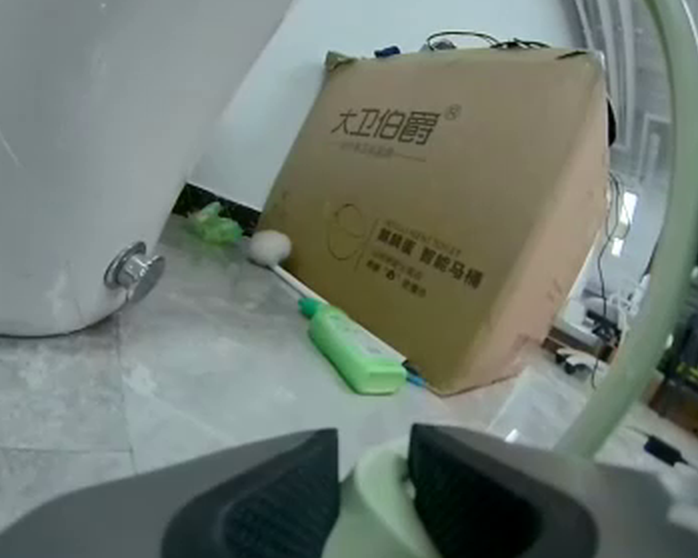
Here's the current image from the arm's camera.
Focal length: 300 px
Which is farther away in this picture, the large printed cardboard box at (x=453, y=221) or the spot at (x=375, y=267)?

The spot at (x=375, y=267)

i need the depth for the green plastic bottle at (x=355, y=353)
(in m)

Approximately 0.377 m

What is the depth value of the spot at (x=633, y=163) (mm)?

Approximately 2982 mm

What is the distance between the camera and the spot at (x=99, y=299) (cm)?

Approximately 22.4 cm

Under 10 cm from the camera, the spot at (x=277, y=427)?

No

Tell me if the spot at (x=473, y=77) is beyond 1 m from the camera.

No

